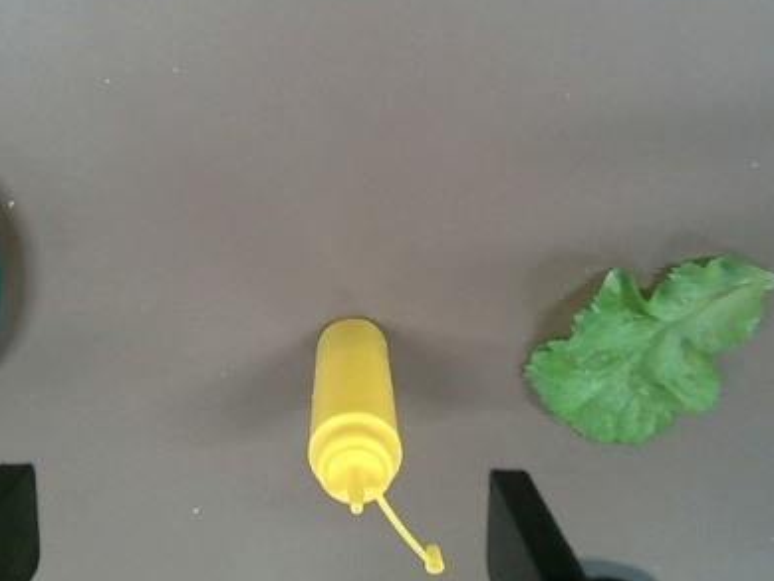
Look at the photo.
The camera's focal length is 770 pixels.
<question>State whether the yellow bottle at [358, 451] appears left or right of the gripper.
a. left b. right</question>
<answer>b</answer>
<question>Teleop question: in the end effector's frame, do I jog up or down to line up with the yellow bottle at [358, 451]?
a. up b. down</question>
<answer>b</answer>
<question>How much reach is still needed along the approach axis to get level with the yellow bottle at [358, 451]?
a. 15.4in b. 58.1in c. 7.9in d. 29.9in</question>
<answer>c</answer>
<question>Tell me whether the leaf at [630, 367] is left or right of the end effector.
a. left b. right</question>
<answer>b</answer>
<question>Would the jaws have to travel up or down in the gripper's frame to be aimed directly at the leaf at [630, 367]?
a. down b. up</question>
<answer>a</answer>
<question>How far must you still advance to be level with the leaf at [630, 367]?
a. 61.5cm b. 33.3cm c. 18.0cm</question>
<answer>b</answer>
